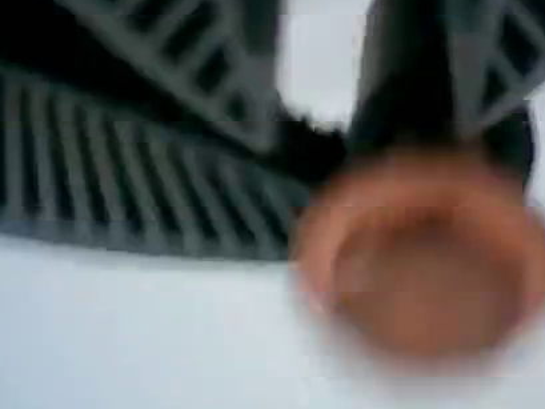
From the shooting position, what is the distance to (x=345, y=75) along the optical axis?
363 mm

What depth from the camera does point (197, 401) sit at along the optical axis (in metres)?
0.268

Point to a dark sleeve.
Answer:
(425, 49)

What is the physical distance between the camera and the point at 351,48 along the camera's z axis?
0.372 meters

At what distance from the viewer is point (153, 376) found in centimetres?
26.7
